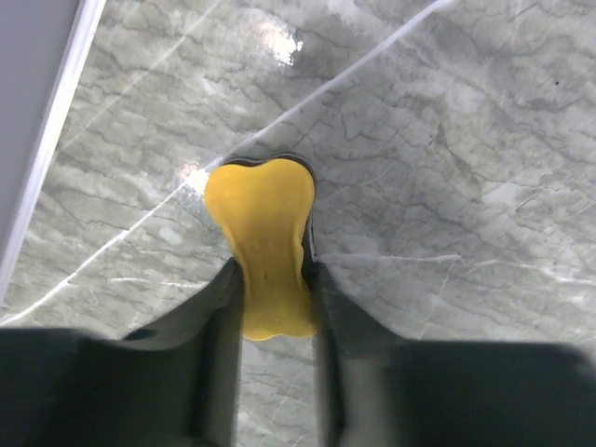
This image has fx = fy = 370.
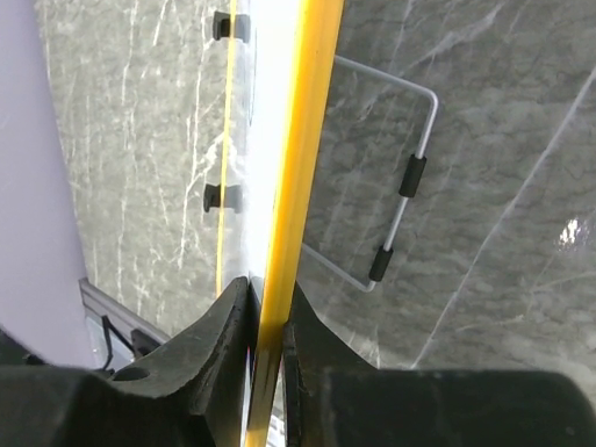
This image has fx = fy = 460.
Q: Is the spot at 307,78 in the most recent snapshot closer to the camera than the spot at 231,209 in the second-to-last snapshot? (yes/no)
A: Yes.
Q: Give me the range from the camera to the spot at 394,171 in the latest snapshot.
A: 30.6 cm.
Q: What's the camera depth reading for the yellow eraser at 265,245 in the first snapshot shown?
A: 13.0 cm.
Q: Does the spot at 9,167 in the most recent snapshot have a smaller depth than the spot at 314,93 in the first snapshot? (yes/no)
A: No.
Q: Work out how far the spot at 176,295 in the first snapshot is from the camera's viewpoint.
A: 16.4 cm.
